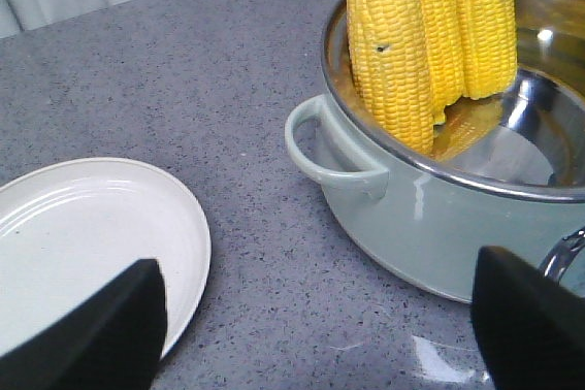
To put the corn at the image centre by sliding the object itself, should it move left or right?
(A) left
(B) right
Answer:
A
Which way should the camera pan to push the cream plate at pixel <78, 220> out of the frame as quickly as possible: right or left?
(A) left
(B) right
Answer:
B
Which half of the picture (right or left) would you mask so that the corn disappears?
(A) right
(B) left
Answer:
A
